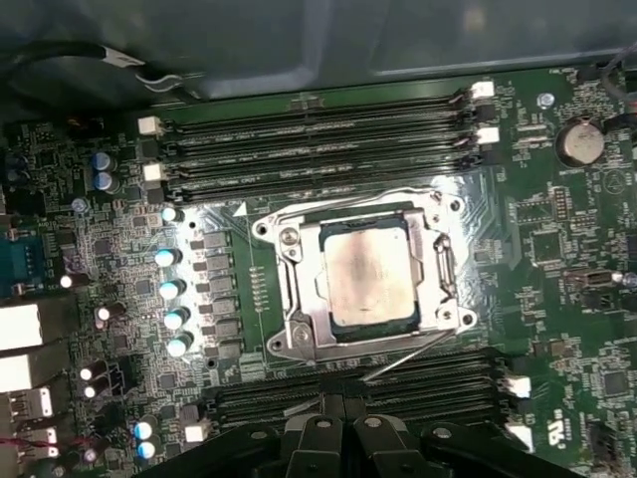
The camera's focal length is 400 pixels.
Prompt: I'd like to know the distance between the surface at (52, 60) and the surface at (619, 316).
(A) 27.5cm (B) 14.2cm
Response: A

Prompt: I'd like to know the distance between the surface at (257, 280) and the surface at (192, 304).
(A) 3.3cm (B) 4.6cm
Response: A

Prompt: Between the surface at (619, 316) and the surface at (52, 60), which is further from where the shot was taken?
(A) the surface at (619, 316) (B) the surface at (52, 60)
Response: A

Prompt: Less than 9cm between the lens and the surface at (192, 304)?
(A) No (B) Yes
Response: A

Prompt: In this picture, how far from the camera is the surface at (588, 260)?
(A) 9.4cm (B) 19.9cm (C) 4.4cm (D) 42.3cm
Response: B

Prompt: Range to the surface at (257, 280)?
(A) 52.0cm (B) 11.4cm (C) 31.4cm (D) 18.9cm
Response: D

